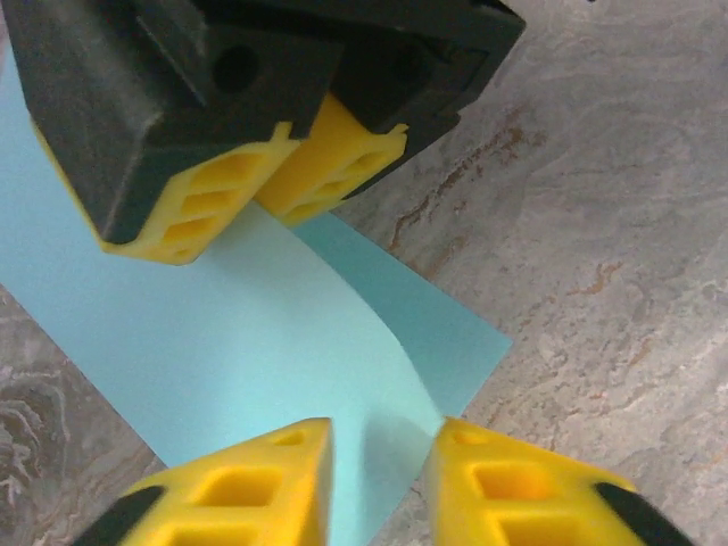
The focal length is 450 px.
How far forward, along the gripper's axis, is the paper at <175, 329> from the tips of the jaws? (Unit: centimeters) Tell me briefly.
5.2cm or so.
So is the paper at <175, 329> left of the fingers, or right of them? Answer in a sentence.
That's left.
